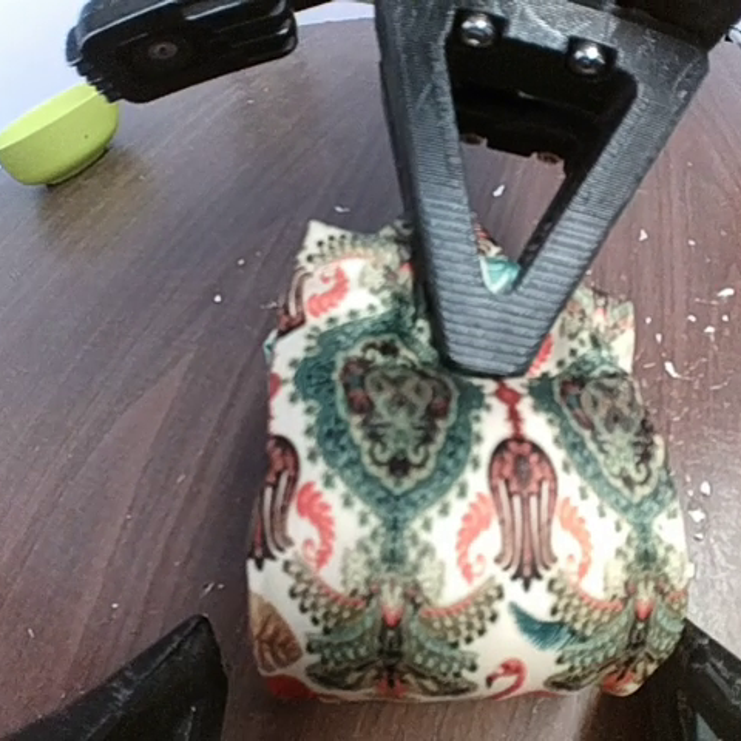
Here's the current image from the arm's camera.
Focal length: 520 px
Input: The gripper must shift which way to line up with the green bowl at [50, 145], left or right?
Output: left
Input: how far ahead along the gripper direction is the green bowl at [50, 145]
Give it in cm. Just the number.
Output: 23.9
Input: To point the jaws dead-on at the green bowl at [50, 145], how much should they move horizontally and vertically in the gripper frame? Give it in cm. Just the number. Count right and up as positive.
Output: [-26.2, 12.8]
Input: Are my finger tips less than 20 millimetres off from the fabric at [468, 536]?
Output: No
